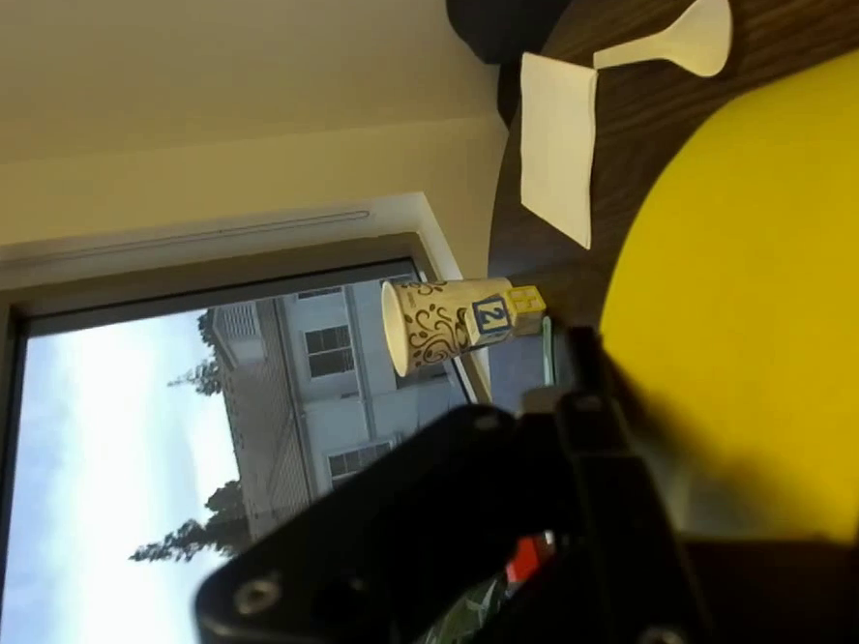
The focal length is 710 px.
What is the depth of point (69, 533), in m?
1.377
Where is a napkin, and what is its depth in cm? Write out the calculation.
Pixel: (559, 84)
Edge pixels: (553, 225), (559, 61)
Apparent size = sqrt((559 - 553)^2 + (225 - 61)^2) = 164 px
True size ≈ 12.3 cm
Distance = focal length * true size / apparent size = 710 * 12.3 / 164 = 53.2 cm
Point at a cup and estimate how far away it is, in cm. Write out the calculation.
Pixel: (447, 318)
Edge pixels: (385, 329), (539, 324)
Apparent size = sqrt((539 - 385)^2 + (329 - 324)^2) = 154 px
True size ≈ 14.6 cm
Distance = focal length * true size / apparent size = 710 * 14.6 / 154 = 67.3 cm
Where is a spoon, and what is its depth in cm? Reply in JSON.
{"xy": [693, 43], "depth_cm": 34.8}
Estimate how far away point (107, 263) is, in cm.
156.6
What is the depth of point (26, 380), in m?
1.499
